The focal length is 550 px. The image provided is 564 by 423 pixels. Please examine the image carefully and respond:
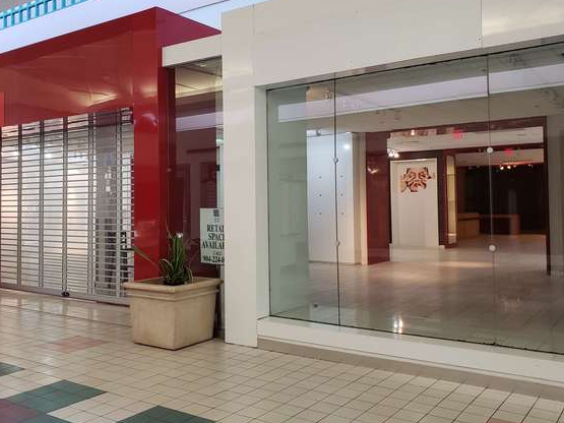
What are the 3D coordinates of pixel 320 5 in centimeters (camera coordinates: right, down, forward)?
(37, -197, 525)

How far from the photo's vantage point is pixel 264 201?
5.82 meters

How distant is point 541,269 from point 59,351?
4.67m

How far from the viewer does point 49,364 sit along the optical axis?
513 cm

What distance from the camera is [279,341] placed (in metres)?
5.51

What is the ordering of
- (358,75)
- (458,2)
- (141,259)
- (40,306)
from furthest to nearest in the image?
(40,306)
(141,259)
(358,75)
(458,2)

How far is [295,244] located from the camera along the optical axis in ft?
19.6

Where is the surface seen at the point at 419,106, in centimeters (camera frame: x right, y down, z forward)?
(133, -102, 540)

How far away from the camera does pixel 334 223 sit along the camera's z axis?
5.77 meters

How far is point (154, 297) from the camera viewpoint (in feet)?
18.5

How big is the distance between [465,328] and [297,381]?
5.16ft

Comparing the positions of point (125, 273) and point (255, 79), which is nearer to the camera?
point (255, 79)

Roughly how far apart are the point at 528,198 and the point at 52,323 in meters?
5.65

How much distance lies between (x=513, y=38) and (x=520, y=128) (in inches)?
33.3

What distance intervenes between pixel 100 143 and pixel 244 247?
3.89 meters

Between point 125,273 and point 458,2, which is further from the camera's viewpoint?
point 125,273

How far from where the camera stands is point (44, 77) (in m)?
7.55

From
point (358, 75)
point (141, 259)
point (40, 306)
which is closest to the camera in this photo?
point (358, 75)

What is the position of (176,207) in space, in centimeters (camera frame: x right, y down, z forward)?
(-126, -4, 649)

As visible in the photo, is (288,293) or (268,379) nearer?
(268,379)

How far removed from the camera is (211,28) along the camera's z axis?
7339 mm

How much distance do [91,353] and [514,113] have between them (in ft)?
15.1

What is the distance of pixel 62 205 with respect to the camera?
889 cm
